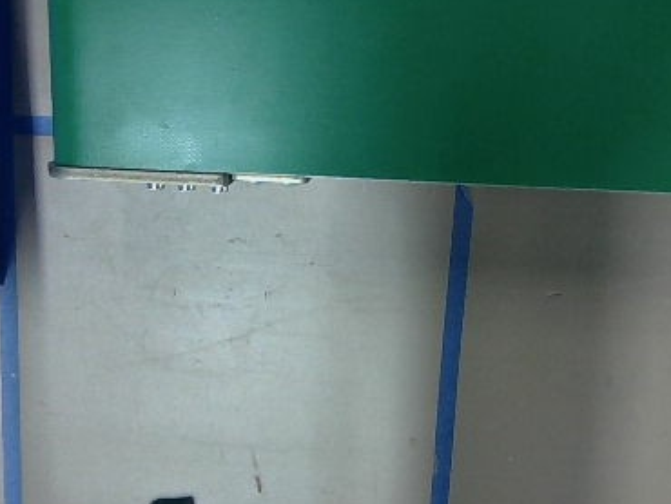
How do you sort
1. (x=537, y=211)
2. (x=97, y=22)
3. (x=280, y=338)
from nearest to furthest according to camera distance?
(x=97, y=22) → (x=537, y=211) → (x=280, y=338)

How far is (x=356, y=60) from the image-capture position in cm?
35.2

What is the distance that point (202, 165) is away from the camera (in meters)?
0.368

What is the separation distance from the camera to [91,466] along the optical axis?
48.7 cm

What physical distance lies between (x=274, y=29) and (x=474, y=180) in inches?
4.18

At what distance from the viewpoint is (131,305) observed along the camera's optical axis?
0.462 metres

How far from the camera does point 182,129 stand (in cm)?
36.5

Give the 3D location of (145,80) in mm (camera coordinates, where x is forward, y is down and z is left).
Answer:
(362, -73, 80)

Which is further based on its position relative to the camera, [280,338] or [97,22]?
[280,338]

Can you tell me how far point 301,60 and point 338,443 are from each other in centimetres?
22.2

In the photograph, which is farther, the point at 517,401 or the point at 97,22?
the point at 517,401

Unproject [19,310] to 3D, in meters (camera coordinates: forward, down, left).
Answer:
(0.468, 0.031, 0.169)

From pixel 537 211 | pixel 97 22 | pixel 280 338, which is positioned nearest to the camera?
pixel 97 22

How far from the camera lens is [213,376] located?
0.468m

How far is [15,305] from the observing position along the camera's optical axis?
1.531 ft

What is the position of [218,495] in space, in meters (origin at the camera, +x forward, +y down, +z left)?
(0.486, 0.137, 0.065)

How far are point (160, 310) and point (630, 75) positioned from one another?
26.9 centimetres

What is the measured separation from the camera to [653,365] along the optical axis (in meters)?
0.448

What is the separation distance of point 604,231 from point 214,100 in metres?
0.211

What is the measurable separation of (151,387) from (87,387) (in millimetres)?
35

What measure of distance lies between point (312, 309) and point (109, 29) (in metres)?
0.178

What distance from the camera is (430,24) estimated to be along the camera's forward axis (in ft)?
1.136

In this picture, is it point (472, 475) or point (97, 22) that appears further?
point (472, 475)
